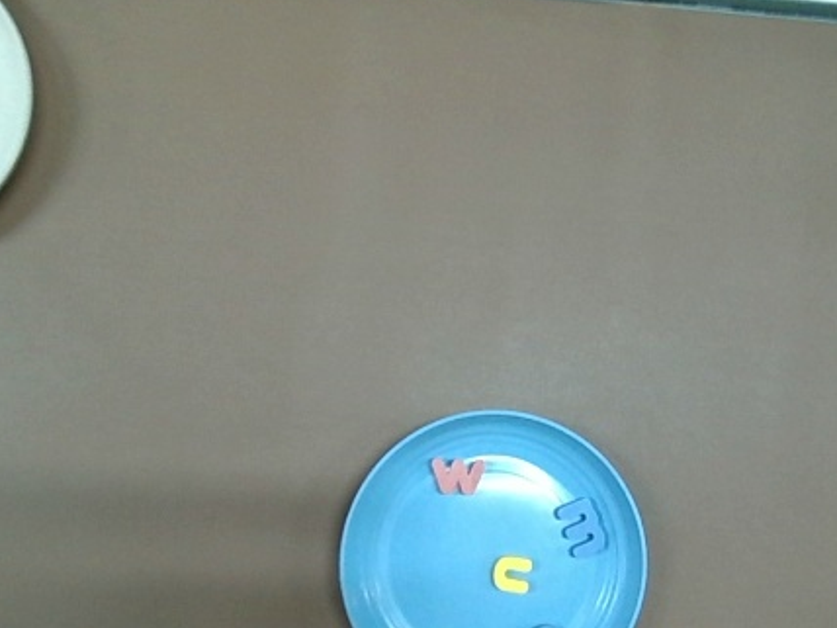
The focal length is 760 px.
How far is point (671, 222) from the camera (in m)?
0.52
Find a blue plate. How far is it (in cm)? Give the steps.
Location: (495, 568)
Endpoints: (341, 564), (646, 564)
Apparent size = 646 - 341 = 305 px
True size ~ 19.6 cm
Distance = focal length * true size / apparent size = 760 * 19.6 / 305 = 48.8 cm
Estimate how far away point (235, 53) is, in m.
0.51
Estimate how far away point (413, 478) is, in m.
0.50
